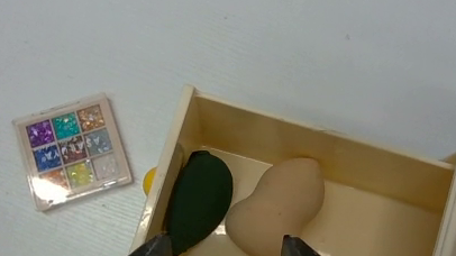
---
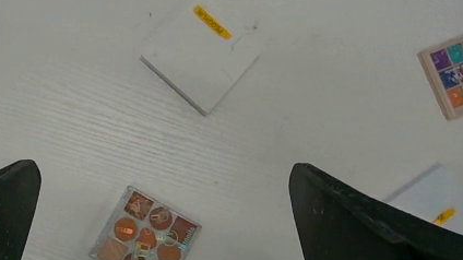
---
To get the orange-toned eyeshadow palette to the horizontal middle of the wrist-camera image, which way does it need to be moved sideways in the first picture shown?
right
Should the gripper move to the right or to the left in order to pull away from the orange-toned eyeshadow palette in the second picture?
right
